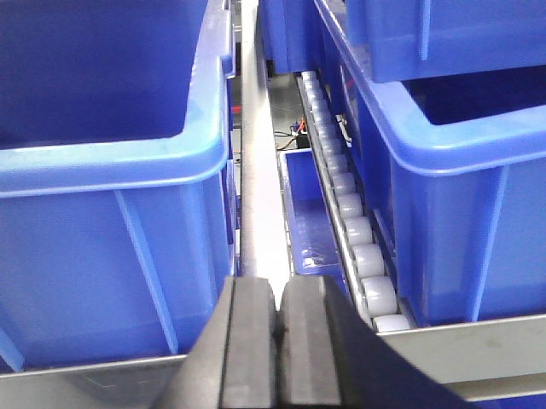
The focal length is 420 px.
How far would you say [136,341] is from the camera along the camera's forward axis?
0.875 feet

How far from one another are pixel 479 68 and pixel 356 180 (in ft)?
0.746

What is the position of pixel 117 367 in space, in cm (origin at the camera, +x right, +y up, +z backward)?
(-10.0, -11.5, -27.4)

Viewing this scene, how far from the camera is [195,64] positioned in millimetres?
263

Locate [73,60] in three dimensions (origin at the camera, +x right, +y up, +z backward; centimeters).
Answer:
(-21.7, 14.3, -46.5)

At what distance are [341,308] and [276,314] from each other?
0.050ft

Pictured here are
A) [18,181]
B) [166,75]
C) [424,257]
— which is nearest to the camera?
[18,181]

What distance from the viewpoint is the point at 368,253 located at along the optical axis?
37.5 cm

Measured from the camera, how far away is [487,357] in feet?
0.990

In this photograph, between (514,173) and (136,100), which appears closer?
(514,173)

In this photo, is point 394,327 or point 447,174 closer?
point 447,174

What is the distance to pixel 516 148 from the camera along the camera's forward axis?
0.629ft

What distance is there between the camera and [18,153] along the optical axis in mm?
189

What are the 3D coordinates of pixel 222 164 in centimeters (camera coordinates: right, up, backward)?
(-2.4, 1.3, -20.2)

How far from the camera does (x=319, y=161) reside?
521 millimetres

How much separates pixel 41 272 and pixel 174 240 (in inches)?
2.96

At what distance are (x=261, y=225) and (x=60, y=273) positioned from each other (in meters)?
0.182

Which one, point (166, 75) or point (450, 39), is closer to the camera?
point (450, 39)

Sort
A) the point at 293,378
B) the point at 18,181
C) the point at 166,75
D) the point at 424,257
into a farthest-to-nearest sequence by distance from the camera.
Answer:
the point at 166,75 → the point at 424,257 → the point at 18,181 → the point at 293,378

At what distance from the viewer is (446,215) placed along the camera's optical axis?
0.749ft

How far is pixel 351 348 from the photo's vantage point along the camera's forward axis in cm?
7.9

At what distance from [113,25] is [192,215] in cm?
32.8

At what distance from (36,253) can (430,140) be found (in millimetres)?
204
